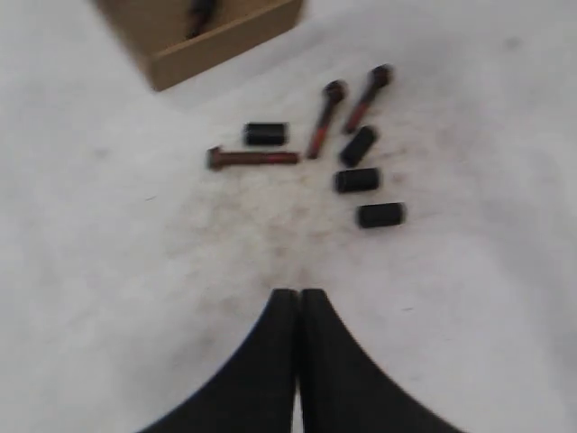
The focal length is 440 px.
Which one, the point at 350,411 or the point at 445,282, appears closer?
the point at 350,411

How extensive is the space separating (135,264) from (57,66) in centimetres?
18.9

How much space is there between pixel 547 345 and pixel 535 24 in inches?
14.76

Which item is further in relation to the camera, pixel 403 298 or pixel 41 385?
pixel 403 298

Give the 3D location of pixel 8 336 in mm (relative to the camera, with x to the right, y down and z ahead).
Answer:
(-172, 85, 275)

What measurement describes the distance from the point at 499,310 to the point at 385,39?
0.945 ft

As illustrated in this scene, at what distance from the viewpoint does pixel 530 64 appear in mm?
494

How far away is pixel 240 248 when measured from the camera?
33.2cm

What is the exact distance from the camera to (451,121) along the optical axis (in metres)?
0.43

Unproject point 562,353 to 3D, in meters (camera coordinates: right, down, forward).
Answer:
(0.211, 0.121, 0.349)

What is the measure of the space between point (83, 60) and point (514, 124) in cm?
40.9

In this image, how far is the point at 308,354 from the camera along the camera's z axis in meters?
0.09

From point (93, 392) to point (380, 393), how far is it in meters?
0.26

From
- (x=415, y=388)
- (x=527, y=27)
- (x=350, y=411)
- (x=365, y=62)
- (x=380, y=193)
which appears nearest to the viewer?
(x=350, y=411)

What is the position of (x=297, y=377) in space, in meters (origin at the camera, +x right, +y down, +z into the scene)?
(0.002, 0.043, 0.108)

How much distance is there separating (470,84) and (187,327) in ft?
1.20

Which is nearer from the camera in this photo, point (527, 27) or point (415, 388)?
point (415, 388)

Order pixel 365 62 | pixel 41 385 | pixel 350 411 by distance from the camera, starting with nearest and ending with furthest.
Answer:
pixel 350 411, pixel 41 385, pixel 365 62

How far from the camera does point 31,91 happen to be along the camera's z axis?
1.176ft

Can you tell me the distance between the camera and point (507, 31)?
0.51 meters

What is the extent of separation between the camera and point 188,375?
11.25 inches

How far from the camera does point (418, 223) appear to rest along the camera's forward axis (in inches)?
14.78

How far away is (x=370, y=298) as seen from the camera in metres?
0.34
